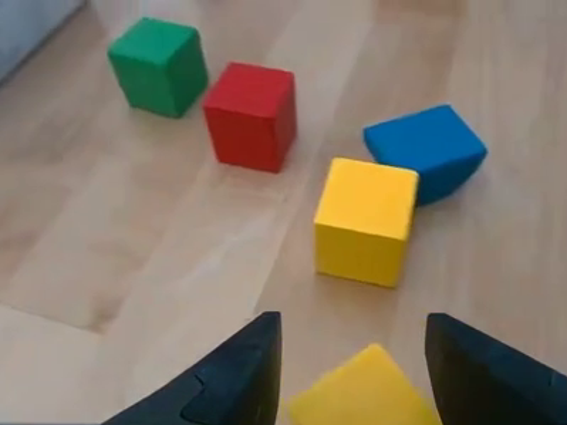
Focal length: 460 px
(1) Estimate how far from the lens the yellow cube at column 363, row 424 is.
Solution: ~11.1 cm
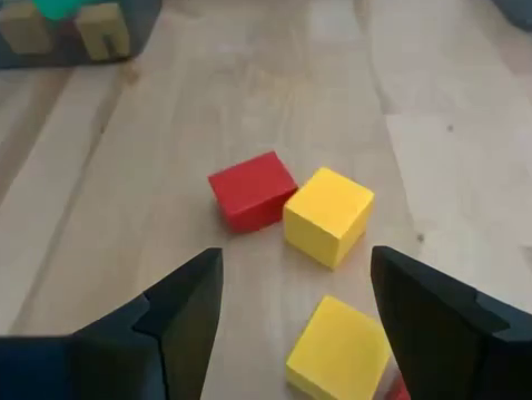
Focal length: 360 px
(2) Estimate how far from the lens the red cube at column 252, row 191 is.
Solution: ~17.7 cm
